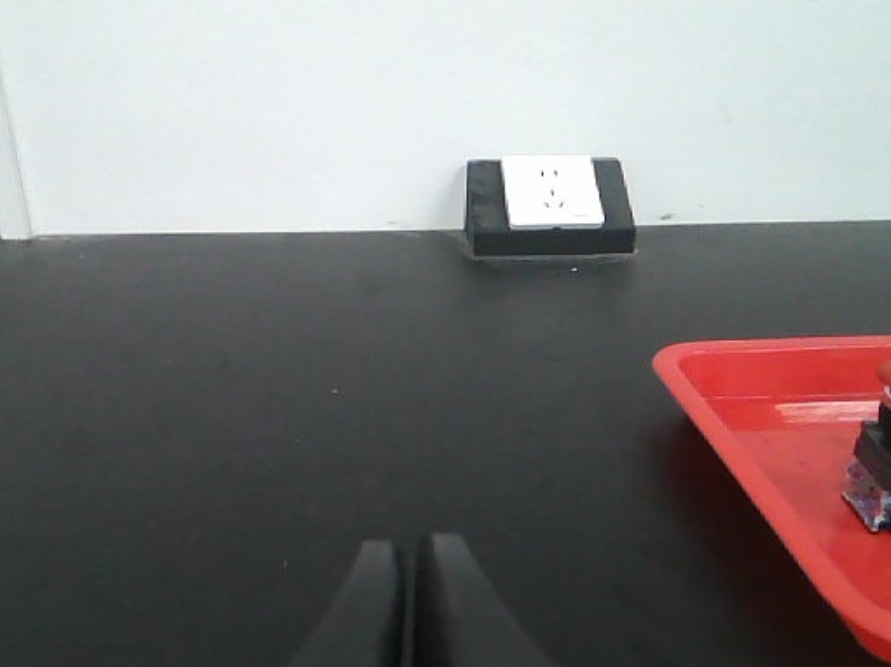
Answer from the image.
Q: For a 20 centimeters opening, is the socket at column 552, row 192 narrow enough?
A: Yes.
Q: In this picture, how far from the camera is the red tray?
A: Approximately 51.4 centimeters.
